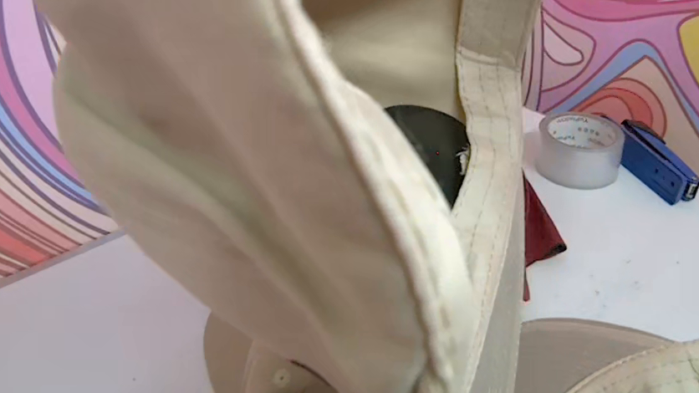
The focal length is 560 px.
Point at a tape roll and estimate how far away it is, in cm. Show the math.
Location: (582, 140)
Opposite edges: (540, 147), (621, 154)
Size in the image = √((621 − 540)² + (154 − 147)²) = 81 px
Real size ≈ 9.0 cm
Depth = focal length × real size / size in the image = 560 × 9.0 / 81 = 62.2 cm
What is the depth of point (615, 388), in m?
0.315
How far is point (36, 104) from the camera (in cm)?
50.4
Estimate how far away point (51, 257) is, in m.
0.548
